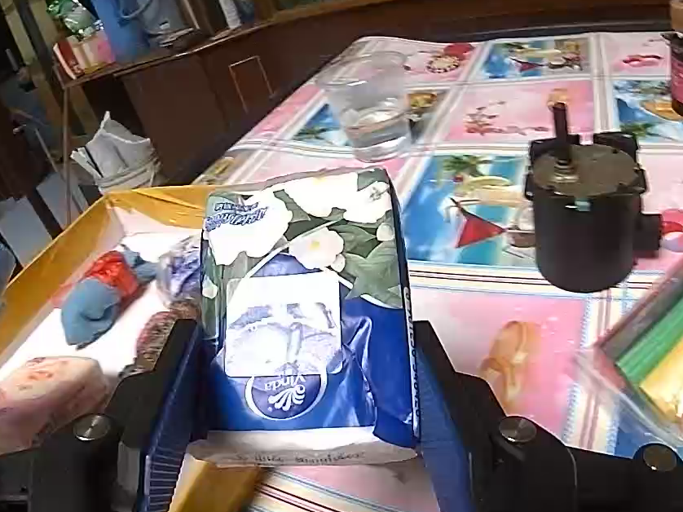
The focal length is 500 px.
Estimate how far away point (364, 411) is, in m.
0.101
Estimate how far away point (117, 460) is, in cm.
7.2
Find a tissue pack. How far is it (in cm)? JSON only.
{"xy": [308, 345], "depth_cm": 10.9}
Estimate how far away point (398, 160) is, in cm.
40.5
